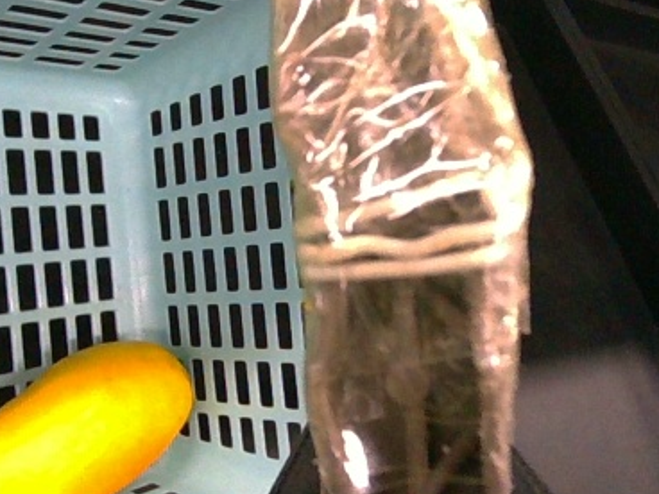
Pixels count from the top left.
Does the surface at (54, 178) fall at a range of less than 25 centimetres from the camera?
No.
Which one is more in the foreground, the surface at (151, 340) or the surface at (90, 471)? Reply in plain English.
Measured from the camera, the closer of the surface at (151, 340) and the surface at (90, 471) is the surface at (90, 471).
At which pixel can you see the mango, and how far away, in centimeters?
(63, 444), 27.9 centimetres
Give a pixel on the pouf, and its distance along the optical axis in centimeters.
This photo doesn't show any pouf.
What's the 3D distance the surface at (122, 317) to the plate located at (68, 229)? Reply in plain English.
I can't answer that: there isn't a plate in the photo.
